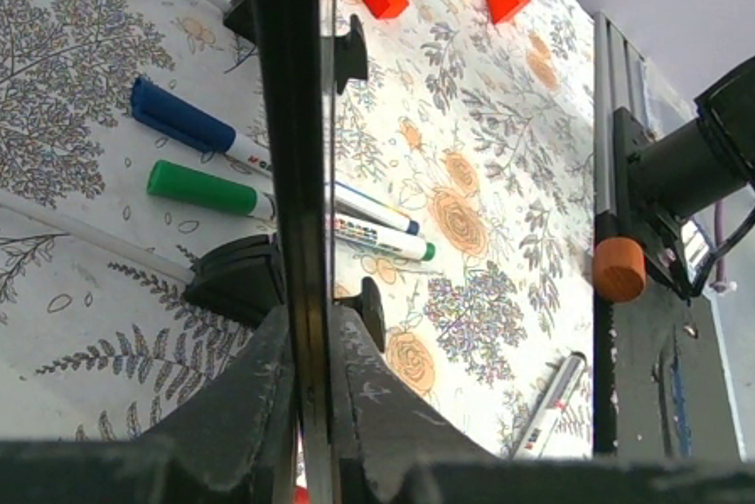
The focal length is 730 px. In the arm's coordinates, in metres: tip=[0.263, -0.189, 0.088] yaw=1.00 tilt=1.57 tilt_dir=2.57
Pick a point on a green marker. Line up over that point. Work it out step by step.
Green marker: at (186, 184)
Where the gripper would land: (135, 454)
Gap right in the picture ≈ -0.002 m
Gap up in the picture ≈ 0.096 m
Picture right, in the arm's axes = (cos(yaw), sin(yaw)) = (cos(1.00), sin(1.00)) = (0.540, 0.841)
Picture up, in the arm's axes = (-sin(yaw), cos(yaw)) = (-0.841, 0.540)
Move = gap right × picture right + gap up × picture up = -0.002 × (0.540, 0.841) + 0.096 × (-0.841, 0.540) = (-0.082, 0.050) m
Goal = tip + move = (0.263, -0.189) + (-0.082, 0.050) = (0.181, -0.139) m
Length of the move = √((-0.082)² + 0.050²) = 0.096 m
Already lined up (within 0.02 m)? 0.096 ≥ 0.02, so no
